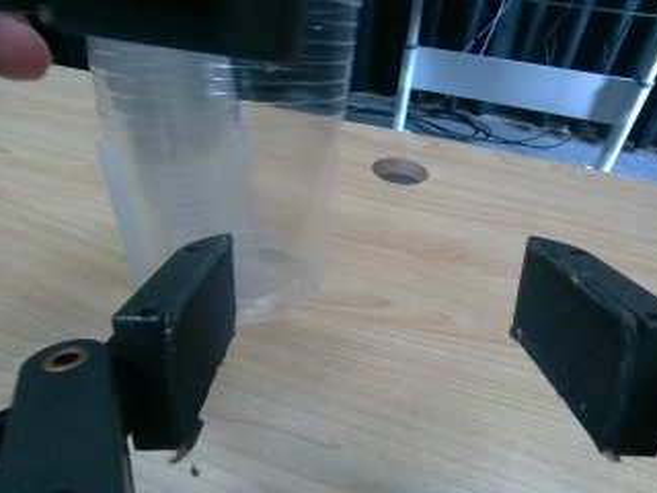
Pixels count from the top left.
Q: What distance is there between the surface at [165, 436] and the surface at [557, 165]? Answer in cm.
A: 44.3 centimeters
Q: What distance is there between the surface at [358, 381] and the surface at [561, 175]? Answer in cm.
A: 30.3 centimeters
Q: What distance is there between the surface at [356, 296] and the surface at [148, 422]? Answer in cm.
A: 20.2 centimeters
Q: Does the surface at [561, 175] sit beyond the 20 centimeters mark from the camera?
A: yes
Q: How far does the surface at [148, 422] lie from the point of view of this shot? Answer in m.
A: 0.071 meters
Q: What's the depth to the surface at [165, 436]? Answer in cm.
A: 7.1 centimeters
